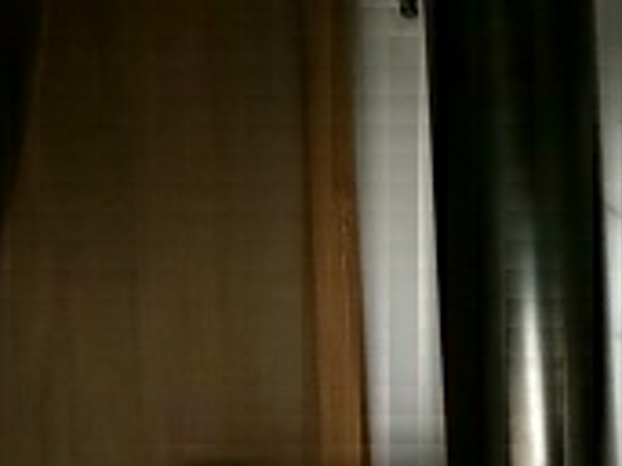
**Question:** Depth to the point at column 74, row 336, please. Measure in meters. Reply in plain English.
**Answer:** It's roughly 0.133 metres from the lens.

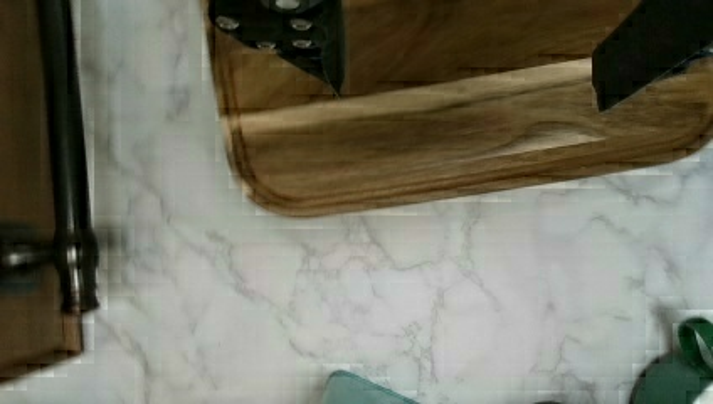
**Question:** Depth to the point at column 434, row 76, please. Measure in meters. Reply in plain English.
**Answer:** It's roughly 0.403 metres from the lens.

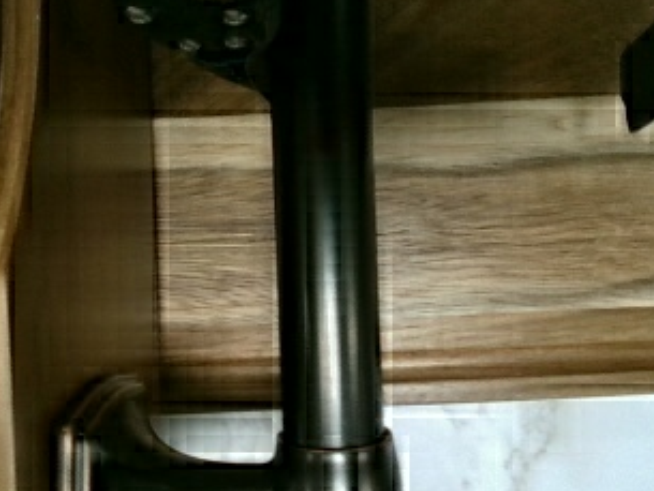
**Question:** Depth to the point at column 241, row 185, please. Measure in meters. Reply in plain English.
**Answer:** It's roughly 0.198 metres from the lens.

